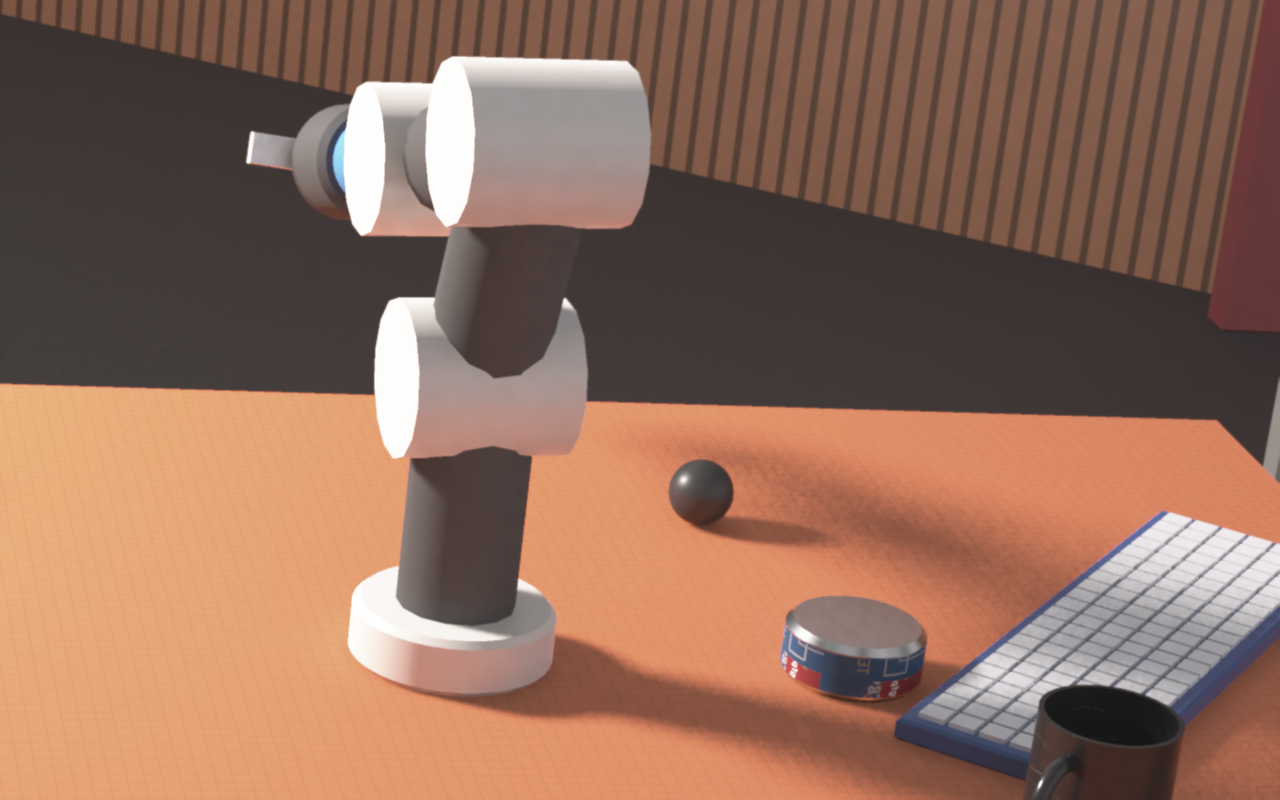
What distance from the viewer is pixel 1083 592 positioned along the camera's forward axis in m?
2.351

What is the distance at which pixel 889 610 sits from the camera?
7.348 ft

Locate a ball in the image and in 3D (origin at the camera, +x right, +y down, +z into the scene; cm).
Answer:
(701,492), at (4.0, 5.9, 240.2)

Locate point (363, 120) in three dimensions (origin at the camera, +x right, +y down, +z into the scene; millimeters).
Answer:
(-165, -167, 2235)

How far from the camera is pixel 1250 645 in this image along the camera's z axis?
2309 millimetres

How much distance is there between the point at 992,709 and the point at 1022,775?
6.0 cm

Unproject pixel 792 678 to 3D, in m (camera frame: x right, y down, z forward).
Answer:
(0.090, 0.164, 2.206)

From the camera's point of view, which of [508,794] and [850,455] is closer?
[508,794]

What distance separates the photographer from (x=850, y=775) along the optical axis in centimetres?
210.0

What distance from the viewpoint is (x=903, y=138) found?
5.824 m

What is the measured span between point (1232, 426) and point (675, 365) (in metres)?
0.771

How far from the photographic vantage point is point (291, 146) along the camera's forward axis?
240.8 centimetres

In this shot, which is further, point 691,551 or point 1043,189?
point 1043,189

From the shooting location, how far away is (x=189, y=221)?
544.9 centimetres

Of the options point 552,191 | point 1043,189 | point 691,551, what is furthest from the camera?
point 1043,189

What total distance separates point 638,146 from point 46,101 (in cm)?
406.2

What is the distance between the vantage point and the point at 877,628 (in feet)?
7.257

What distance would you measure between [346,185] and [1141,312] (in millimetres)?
3426
